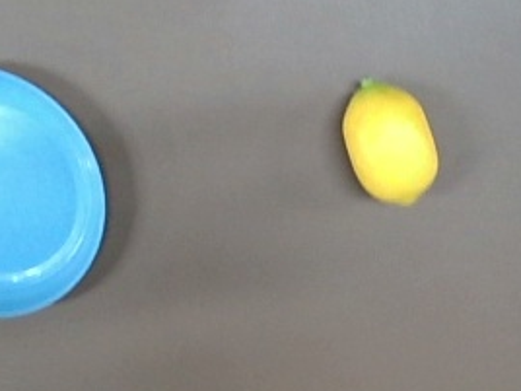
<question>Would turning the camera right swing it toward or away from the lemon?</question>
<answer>toward</answer>
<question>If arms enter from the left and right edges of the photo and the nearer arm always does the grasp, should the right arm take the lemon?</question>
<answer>yes</answer>
